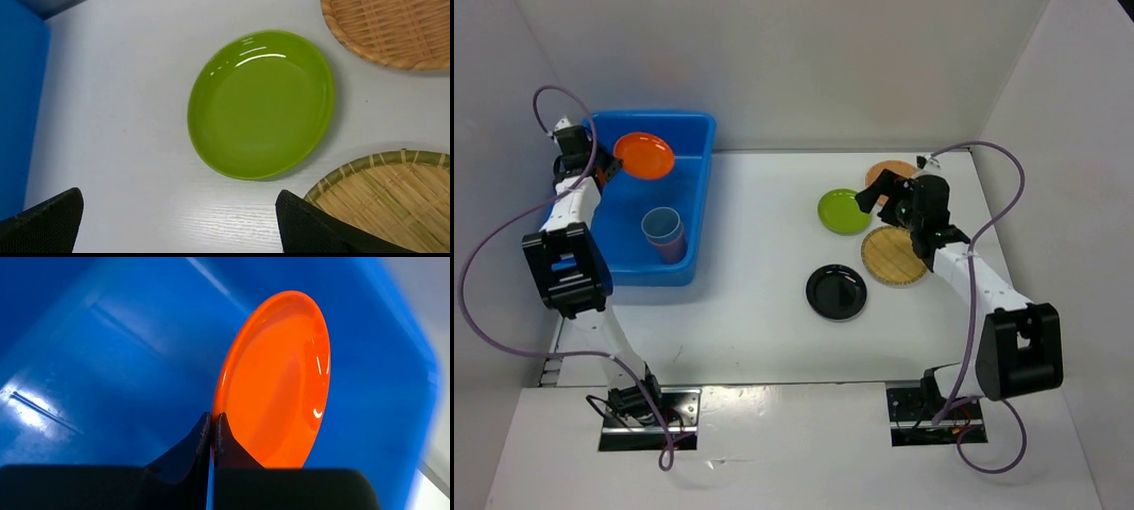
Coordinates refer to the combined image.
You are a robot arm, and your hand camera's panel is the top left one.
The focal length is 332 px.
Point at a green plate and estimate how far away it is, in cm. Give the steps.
Position in the image: (261, 104)
Edges: (204, 162), (317, 49)
Apparent span = sqrt((317 - 204)**2 + (162 - 49)**2) = 160 px
Physical span ~ 15.0 cm
Distance from the camera = focal length * physical span / apparent span = 332 * 15.0 / 160 = 31.1 cm
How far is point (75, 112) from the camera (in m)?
0.501
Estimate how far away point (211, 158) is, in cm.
34.5
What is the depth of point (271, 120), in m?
0.321
